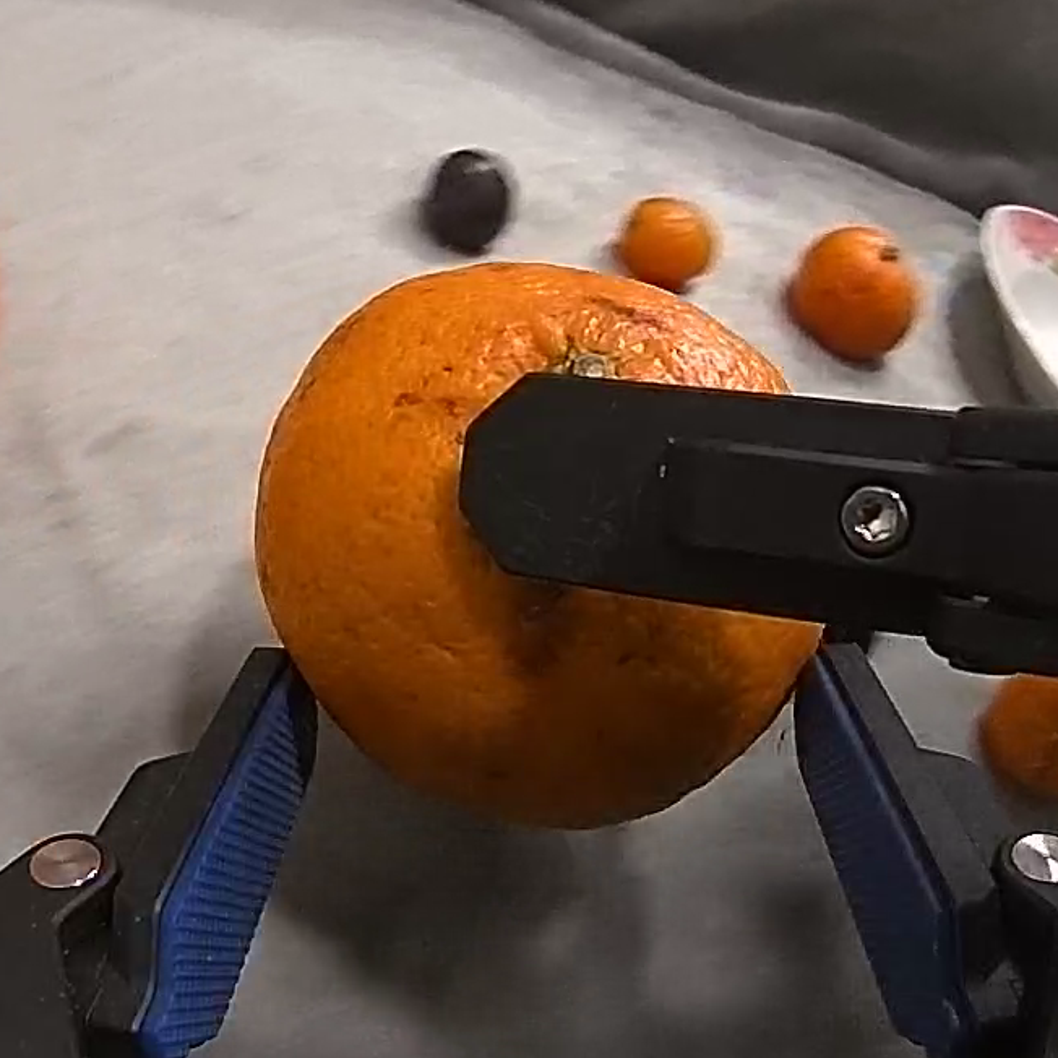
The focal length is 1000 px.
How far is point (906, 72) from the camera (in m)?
0.393
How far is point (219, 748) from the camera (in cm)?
9.3
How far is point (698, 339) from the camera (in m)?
0.115
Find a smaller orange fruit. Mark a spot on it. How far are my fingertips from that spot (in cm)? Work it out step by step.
Where the fingertips would meet: pixel (554, 666), depth ~ 13.1 cm
Smaller orange fruit: pixel (851, 291), depth ~ 28.5 cm
Forward = object depth - fingertip depth = 28.5 - 13.1 = 15.4 cm
Right of the fingertips ~ 8.8 cm
Down from the fingertips ~ -6.9 cm
Distance = sqrt(forward**2 + right**2 + down**2) = sqrt(15.4**2 + 8.8**2 + (-6.9)**2) = 19.0 cm
